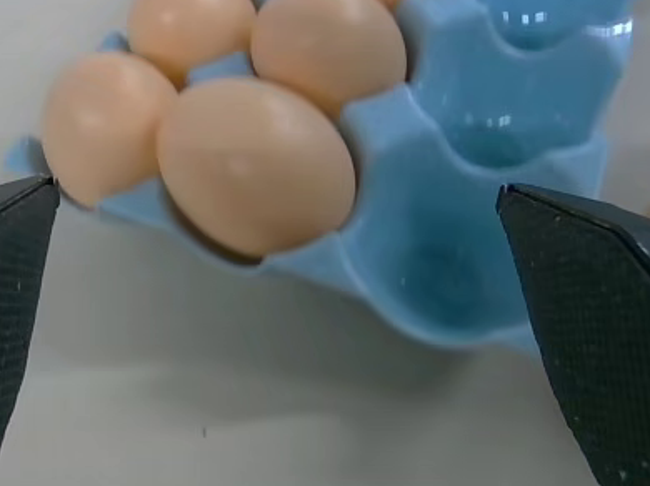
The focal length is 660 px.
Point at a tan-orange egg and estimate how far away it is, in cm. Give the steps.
Position in the image: (257, 170)
Edges: (175, 201), (332, 123)
Size in pixels = √((332 - 175)² + (201 - 123)²) = 175 px
True size ≈ 4.0 cm
Depth = focal length × true size / size in pixels = 660 × 4.0 / 175 = 15.1 cm
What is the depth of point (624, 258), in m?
0.072
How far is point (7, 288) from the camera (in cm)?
8.0
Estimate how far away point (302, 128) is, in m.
0.143
